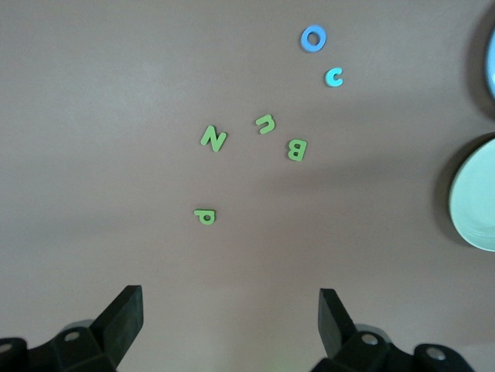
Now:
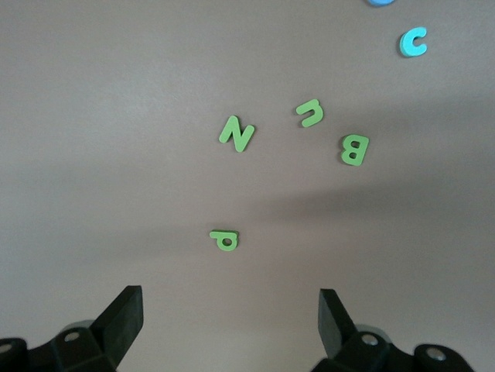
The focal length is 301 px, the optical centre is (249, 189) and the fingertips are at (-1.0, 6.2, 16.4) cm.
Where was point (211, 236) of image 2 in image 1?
[195, 213]
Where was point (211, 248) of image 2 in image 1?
[194, 223]
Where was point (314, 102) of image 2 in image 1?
[268, 116]
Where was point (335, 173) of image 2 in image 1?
[284, 166]
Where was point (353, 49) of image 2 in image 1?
[294, 80]
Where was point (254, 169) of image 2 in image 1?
[226, 164]
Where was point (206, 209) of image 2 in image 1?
[190, 194]
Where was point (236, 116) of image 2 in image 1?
[213, 126]
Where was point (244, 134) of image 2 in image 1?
[218, 138]
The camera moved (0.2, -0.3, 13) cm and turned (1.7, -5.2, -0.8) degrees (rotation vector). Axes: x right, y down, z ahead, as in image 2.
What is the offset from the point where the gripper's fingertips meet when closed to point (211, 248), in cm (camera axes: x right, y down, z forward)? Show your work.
Same point in image 1: (194, 223)
Lens distortion: small
Without the rotation = (194, 223) rotated by (-1.7, 5.2, 0.8) degrees = (221, 231)
Shift in y = 231 - 248 = -17 px
Pixels from centre = 231 - 189 = 42 px
Depth = (focal length · move down - pixels from centre · move ahead) / shift = (301 · (-0.3) - 42 · 13) / (-17) = (-90.3 - 546) / (-17) = -636.3 / (-17) = 37.4 cm
Right of the camera = (x - centre x) · depth / focal length = (211 - 249) · 37.4 / 301 = -4.7 cm
Down from the camera = (y - centre y) · depth / focal length = (248 - 189) · 37.4 / 301 = 7.3 cm
Offset = (right, down, depth) - fingertips = (-4.7, 7.3, 37.4) - (-1.0, 6.2, 16.4) = (-3.7, 1.1, 21.0) cm
If I closed now, would that point be between the fingertips? no
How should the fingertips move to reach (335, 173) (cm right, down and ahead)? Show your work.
Same point in image 1: (284, 166)
Lens distortion: small
Without the rotation = (284, 166) rotated by (-1.7, 5.2, 0.8) degrees = (312, 175)
Shift in x = 312 - 335 = -23 px
Pixels from centre = 312 - 249 = 63 px
Depth = (focal length · move right - pixels from centre · move ahead) / shift = (301 · 0.2 - 63 · 13) / (-23) = (60.2 - 819) / (-23) = -758.8 / (-23) = 33.0 cm
Right of the camera = (x - centre x) · depth / focal length = (335 - 249) · 33.0 / 301 = 9.4 cm
Down from the camera = (y - centre y) · depth / focal length = (173 - 189) · 33.0 / 301 = -1.8 cm
Offset = (right, down, depth) - fingertips = (9.4, -1.8, 33.0) - (-1.0, 6.2, 16.4) = (10.4, -8.0, 16.6) cm
If I closed now, would that point be between the fingertips? no
